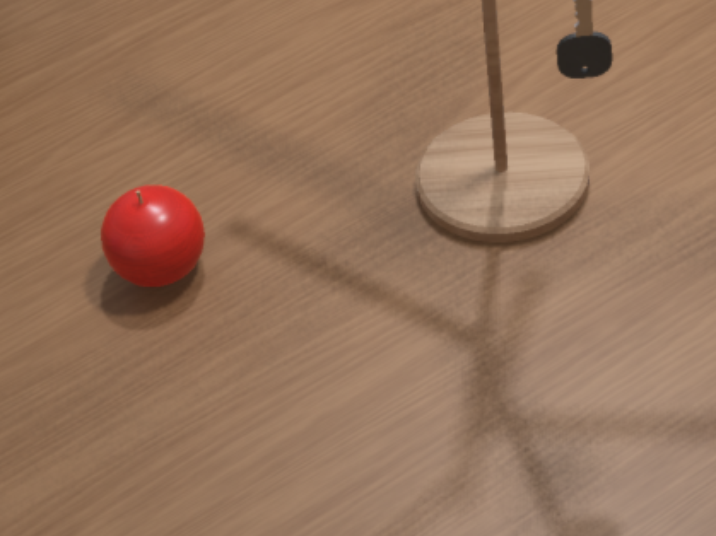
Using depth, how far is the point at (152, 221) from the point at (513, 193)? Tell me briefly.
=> Roughly 24.0cm.
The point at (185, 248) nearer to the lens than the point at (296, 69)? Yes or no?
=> Yes.
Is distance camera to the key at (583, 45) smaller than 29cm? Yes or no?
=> No.
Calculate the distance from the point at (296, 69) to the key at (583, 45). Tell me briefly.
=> Approximately 41.9cm.
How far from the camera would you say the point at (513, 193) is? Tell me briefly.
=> 95.3cm from the camera.
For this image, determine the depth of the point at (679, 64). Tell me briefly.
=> About 103.8cm from the camera.
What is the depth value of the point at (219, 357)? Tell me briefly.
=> About 91.0cm from the camera.
